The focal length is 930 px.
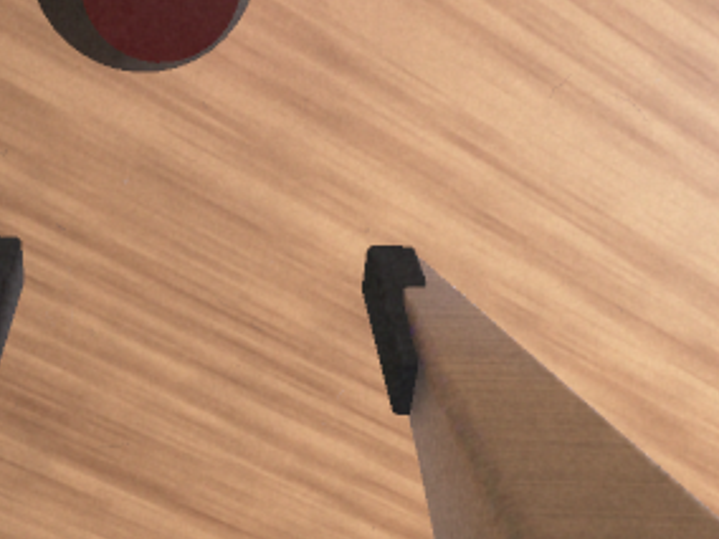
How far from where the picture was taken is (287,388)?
15.91 inches

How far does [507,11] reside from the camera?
0.363m

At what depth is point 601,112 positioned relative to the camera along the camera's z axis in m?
0.392

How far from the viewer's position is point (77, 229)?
1.148 feet

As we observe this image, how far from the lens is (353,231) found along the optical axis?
1.256 feet

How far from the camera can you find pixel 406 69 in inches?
14.22

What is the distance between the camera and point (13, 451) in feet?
1.250

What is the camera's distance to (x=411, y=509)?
447 mm
